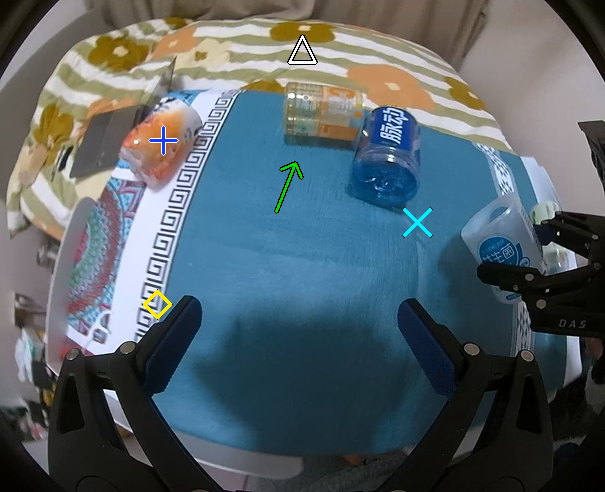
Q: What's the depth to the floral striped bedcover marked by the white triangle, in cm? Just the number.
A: 63.4
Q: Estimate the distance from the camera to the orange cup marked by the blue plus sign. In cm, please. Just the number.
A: 18.6
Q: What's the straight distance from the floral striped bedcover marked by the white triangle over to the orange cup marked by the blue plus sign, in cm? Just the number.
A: 72.4
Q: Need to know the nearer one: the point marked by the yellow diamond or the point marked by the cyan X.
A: point marked by the yellow diamond
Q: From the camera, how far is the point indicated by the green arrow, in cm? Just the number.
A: 23.6
